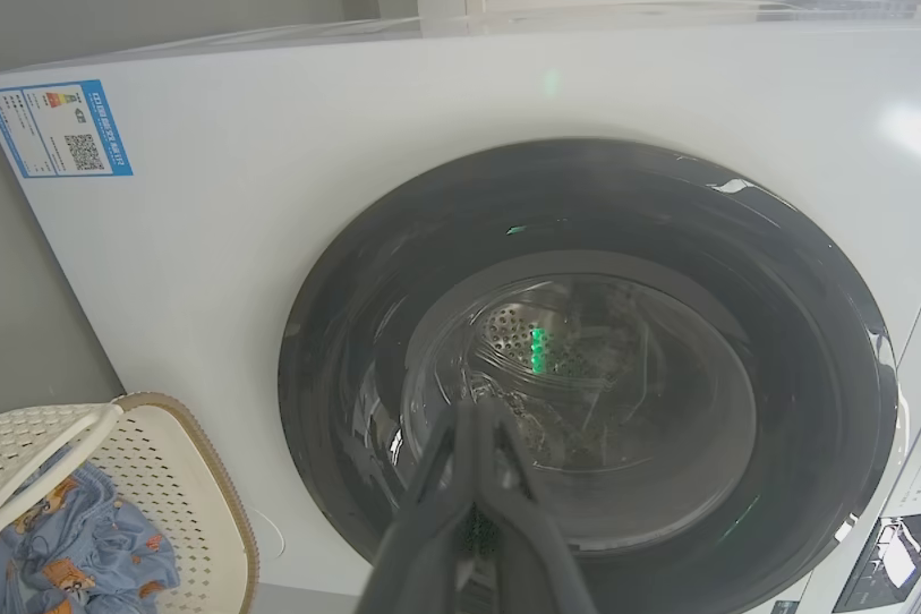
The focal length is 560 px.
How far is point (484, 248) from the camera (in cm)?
36.8
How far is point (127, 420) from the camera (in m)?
0.452
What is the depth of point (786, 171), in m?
0.335
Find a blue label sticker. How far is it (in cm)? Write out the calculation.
Position in the image: (54, 116)
Endpoints: (54, 84), (62, 175)
Apparent span = √((62 − 54)² + (175 − 84)²) = 91 px
True span ≈ 6.4 cm
Depth = focal length × true span ÷ apparent span = 560 × 6.4 ÷ 91 = 39.4 cm
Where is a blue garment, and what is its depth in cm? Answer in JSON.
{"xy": [75, 571], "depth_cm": 42.6}
